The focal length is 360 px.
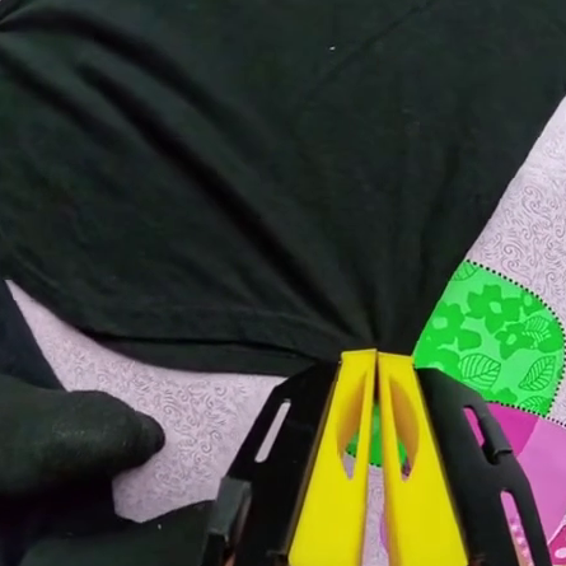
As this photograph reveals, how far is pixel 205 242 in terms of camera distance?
211mm

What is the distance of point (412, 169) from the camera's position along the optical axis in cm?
19.3

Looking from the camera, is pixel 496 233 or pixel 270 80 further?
pixel 270 80

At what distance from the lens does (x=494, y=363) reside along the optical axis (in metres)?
0.179

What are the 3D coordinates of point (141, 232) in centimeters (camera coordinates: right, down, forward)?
(-8.8, -3.3, 21.9)

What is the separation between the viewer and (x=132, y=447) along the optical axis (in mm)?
185

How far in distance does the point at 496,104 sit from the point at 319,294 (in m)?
0.163

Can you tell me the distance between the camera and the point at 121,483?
0.221 meters

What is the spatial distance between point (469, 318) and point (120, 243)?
8.55 inches

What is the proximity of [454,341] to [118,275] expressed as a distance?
0.207m

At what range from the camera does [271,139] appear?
0.682ft

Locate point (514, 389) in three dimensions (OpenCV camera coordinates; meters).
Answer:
(0.137, 0.061, 0.175)

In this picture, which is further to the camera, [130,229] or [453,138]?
[130,229]

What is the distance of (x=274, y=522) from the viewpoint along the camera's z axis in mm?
61

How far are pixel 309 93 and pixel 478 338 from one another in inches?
7.01

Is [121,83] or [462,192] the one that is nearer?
[462,192]

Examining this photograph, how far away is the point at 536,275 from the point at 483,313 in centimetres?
4.2

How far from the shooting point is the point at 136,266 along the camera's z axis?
0.718ft

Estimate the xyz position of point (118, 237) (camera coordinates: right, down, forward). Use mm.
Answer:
(-105, -31, 222)

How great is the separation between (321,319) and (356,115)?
0.122m

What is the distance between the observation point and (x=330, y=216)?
19.9cm
